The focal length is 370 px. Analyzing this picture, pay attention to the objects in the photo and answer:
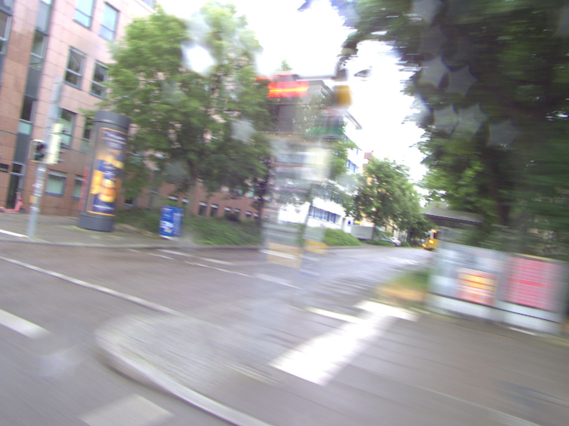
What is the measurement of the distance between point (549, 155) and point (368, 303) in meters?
4.44

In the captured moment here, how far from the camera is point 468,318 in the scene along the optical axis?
299 inches

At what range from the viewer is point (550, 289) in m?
7.03

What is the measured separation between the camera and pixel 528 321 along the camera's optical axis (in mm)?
7141

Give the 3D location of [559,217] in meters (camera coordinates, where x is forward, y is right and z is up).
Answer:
(7.26, 5.29, -0.08)

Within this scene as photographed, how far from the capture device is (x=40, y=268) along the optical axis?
7121mm

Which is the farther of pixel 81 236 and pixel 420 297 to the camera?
pixel 81 236

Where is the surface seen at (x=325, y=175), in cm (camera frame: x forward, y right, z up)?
(685, 75, 66)

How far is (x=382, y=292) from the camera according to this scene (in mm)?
8605

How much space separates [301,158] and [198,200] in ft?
92.8

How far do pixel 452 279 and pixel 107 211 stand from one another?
13.5 m

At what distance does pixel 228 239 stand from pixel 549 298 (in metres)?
13.2

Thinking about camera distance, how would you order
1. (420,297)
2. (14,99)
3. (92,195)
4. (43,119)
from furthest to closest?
1. (43,119)
2. (14,99)
3. (92,195)
4. (420,297)

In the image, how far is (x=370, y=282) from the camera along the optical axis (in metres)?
10.9

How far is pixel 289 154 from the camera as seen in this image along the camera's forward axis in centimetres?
368

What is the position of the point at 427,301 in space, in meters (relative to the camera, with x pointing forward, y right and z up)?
(7.88, 3.02, -1.80)

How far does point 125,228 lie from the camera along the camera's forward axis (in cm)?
1794

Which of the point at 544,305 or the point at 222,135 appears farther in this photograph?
the point at 222,135

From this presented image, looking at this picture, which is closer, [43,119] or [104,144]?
[104,144]

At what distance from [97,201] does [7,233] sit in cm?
432

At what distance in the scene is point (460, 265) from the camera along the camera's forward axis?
25.5ft

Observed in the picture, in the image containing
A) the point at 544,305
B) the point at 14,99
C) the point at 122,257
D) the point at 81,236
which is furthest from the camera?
the point at 14,99

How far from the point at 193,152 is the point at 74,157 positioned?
8.56 metres
